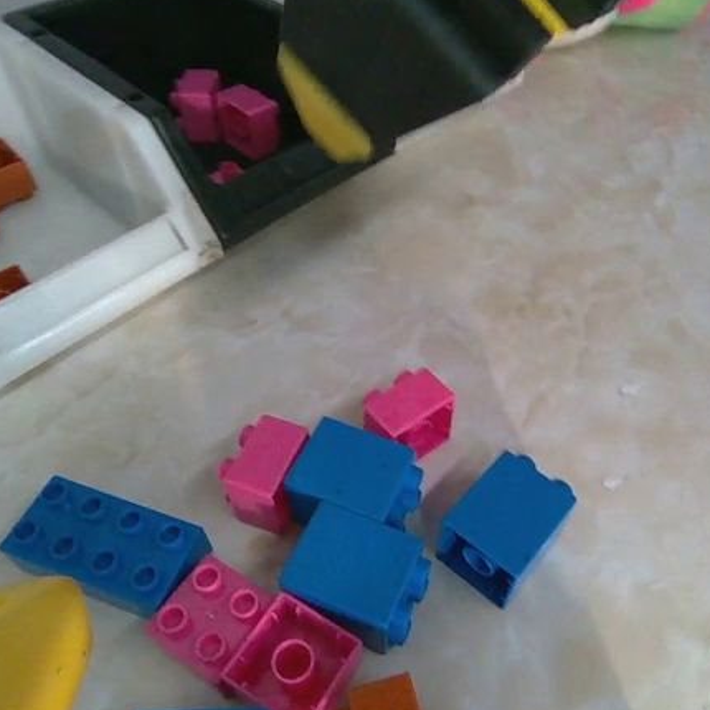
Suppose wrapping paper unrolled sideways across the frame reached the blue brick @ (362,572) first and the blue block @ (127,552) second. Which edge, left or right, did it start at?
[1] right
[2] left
[1]
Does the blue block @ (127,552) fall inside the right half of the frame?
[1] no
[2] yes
[1]
